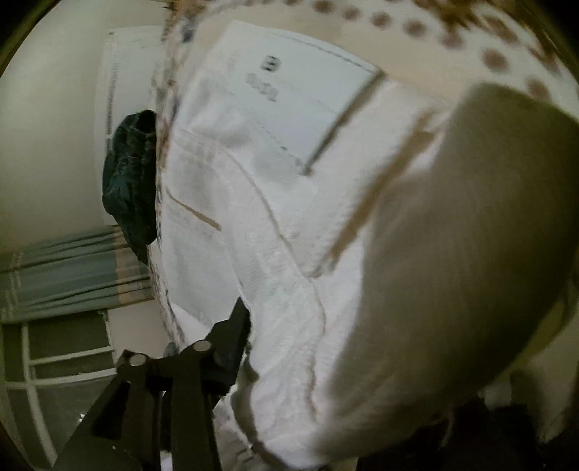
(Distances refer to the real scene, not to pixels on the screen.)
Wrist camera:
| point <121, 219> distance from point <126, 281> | 89 centimeters |
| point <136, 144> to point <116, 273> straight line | 185 centimeters |
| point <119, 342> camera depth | 142 centimeters |
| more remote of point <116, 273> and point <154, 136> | point <116, 273> |
